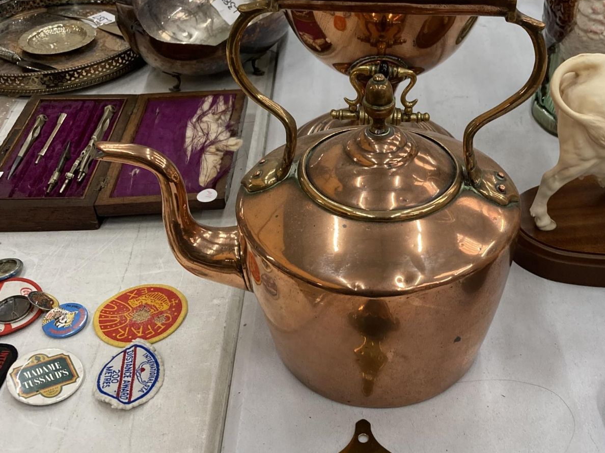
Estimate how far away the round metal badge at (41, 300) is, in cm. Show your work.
Endpoints: (29, 292), (55, 308)
Physical size ≈ 3.8 cm
Size in pixels = √((55 − 29)² + (308 − 292)²) = 31 px
Focal length ≈ 730 px
Distance = focal length × physical size / size in pixels = 730 × 3.8 / 31 = 89.5 cm
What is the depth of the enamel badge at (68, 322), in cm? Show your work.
Endpoints: (42, 320), (88, 320)
Physical size ≈ 5.7 cm
Size in pixels = 88 − 42 = 46 px
Distance = focal length × physical size / size in pixels = 730 × 5.7 / 46 = 90.5 cm
